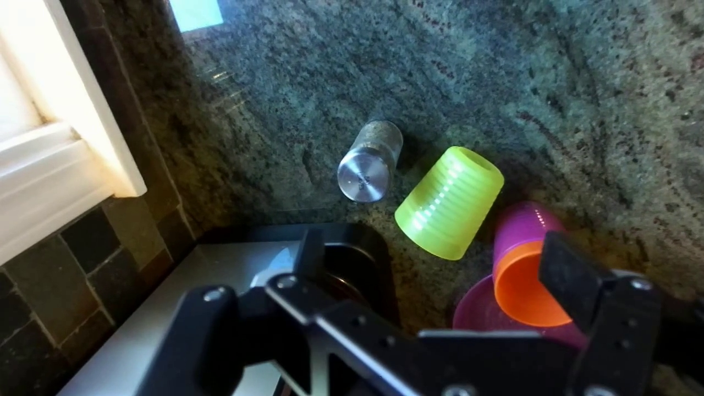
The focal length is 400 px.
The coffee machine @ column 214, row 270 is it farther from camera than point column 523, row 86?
yes

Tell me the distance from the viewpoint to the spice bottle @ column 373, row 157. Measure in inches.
12.4 inches

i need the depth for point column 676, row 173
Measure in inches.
14.1 inches

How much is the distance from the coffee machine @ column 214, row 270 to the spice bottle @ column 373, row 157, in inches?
8.6 inches

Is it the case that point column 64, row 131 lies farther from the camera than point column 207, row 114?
no

